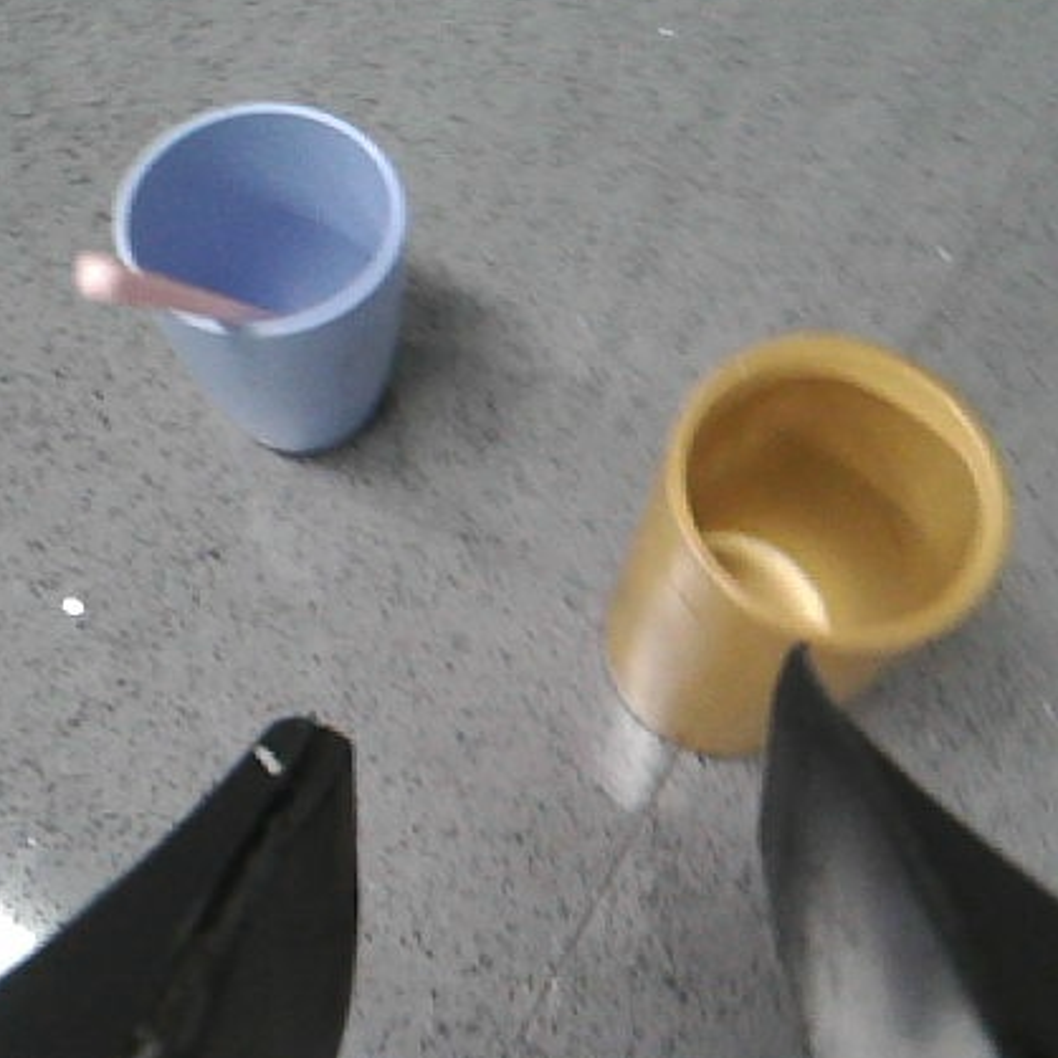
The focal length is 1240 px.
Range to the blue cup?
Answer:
0.388 m.
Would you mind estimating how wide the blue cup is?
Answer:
0.075 m.
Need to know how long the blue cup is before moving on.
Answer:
0.108 m.
